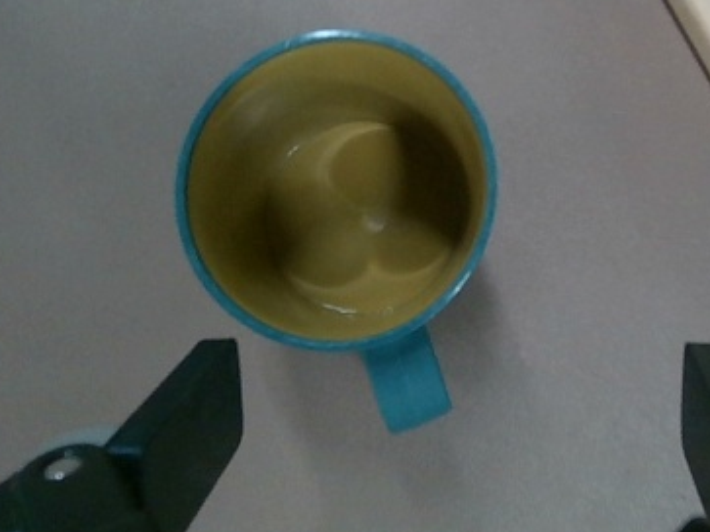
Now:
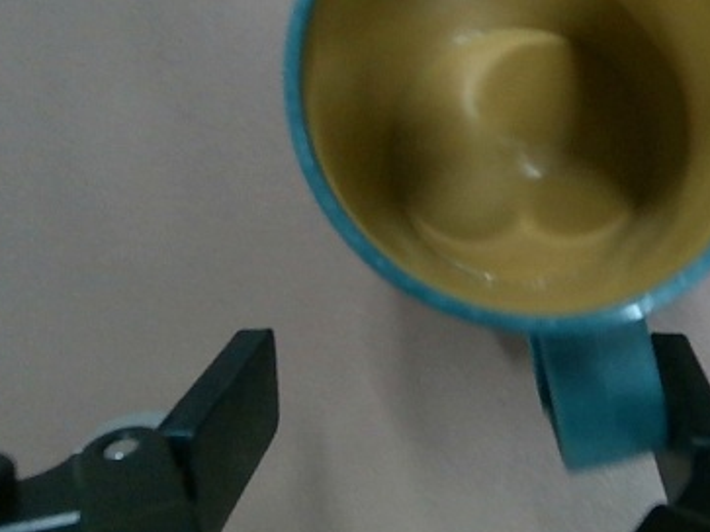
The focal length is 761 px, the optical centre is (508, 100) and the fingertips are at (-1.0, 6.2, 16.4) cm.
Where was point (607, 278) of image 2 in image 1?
[419, 305]
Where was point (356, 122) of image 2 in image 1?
[234, 213]
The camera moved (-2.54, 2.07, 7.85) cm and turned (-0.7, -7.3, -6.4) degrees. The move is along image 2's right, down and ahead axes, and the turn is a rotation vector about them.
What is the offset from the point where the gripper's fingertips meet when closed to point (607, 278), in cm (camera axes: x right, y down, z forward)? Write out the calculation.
Same point in image 1: (419, 305)
Lens distortion: small
With the camera's turn undone = (419, 305) rotated by (0.7, 7.3, 6.4) degrees = (495, 288)
Shift in x = 495 - 607 = -112 px
Pixels from centre = 495 - 508 = -13 px
Depth = (focal length * move right - pixels from centre * move ahead) / shift = (761 * (-2.54) - (-13) * 7.85) / (-112) = (-1932.94 - (-102.05)) / (-112) = -1830.89 / (-112) = 16.3 cm
Right of the camera = (x - centre x) * depth / focal length = (607 - 508) * 16.3 / 761 = 2.1 cm
Down from the camera = (y - centre y) * depth / focal length = (278 - 100) * 16.3 / 761 = 3.8 cm
Offset = (right, down, depth) - fingertips = (2.1, 3.8, 16.3) - (-1.0, 6.2, 16.4) = (3.1, -2.4, -0.1) cm
Would the fingertips close on that exact spot? no
